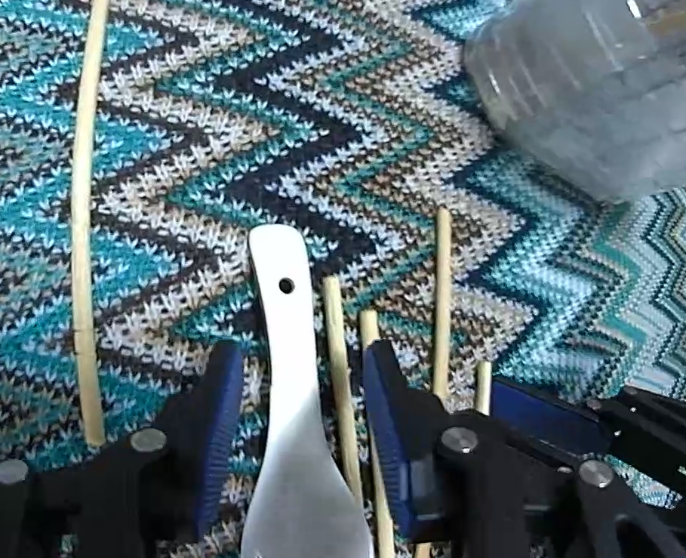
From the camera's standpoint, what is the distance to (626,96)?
144 mm

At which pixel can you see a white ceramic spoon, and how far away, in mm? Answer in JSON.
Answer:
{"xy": [301, 448], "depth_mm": 135}

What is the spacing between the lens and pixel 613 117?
0.523 ft

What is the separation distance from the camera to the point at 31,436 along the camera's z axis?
4.23 inches

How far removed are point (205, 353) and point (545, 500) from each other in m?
0.10

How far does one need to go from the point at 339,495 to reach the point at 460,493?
72 millimetres

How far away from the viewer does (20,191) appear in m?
0.11

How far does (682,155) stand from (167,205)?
0.22 meters

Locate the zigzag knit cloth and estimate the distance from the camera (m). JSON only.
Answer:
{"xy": [237, 63], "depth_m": 0.147}

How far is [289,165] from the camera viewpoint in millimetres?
153

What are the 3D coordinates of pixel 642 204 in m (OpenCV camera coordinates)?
(0.205, -0.045, 0.265)

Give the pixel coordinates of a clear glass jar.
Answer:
(637, 63)

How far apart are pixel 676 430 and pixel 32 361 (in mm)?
238

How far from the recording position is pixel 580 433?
159 millimetres

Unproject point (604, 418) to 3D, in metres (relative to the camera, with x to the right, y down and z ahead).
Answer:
(0.108, 0.060, 0.164)

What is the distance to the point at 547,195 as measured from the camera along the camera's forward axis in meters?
0.21

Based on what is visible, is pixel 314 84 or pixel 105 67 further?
pixel 314 84

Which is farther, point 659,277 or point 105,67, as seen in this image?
point 659,277

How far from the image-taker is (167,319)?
0.13 m

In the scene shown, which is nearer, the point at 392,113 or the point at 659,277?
the point at 392,113
